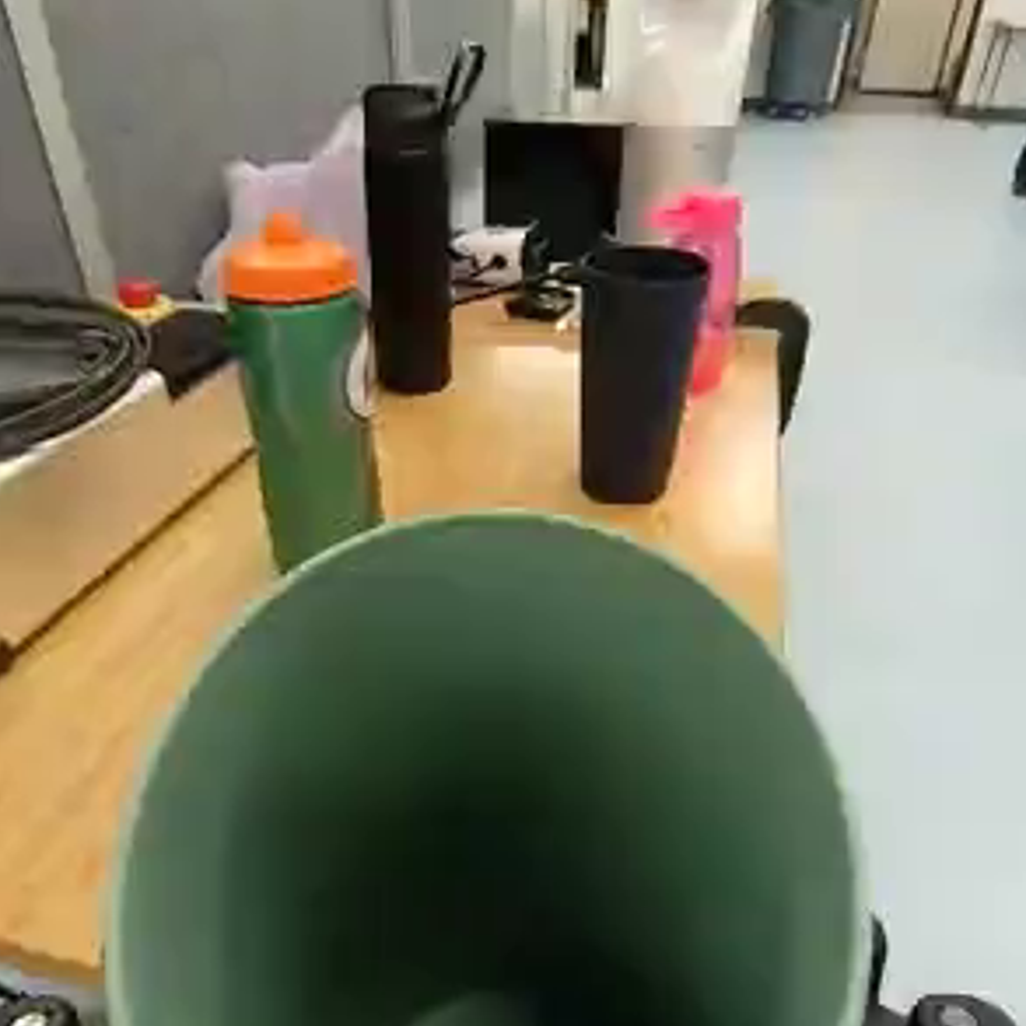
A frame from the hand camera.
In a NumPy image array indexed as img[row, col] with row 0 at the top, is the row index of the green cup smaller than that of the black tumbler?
no
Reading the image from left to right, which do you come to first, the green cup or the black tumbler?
the green cup
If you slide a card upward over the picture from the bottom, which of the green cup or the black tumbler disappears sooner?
the green cup
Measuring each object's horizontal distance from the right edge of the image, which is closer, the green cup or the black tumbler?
the black tumbler
